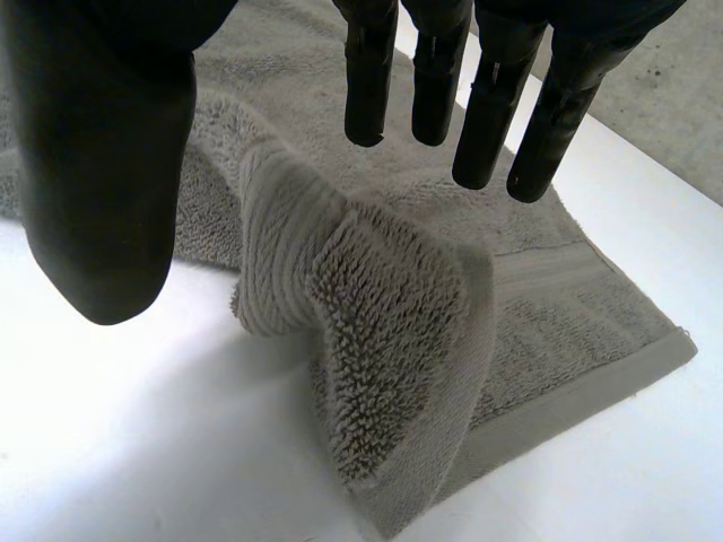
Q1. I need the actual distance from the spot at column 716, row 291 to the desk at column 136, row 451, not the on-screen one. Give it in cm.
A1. about 42.8 centimetres

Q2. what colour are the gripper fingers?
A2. Black

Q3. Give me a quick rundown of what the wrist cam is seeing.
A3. A grey-brown terry towel lies rumpled on a white surface, with one part folded over near the middle. Black gripper fingers reach in from the top of the frame, and a plain grey area shows at the upper right.

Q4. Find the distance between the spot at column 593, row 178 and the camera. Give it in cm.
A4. about 43.3 centimetres

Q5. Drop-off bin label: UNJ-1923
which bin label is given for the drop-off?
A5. UNJ-1923

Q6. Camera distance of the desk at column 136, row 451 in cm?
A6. about 14.6 centimetres

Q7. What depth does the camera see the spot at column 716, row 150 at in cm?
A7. about 52.1 centimetres

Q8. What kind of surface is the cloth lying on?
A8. It's lying on a smooth, plain white surface, like a tabletop.

